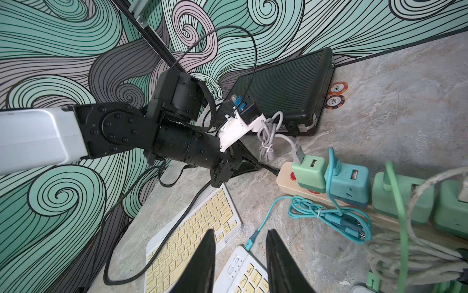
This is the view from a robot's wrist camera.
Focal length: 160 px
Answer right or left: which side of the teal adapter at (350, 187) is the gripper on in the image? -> Left
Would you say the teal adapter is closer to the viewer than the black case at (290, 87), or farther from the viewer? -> Closer
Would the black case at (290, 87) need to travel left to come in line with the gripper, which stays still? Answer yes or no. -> Yes
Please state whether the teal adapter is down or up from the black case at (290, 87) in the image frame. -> Down
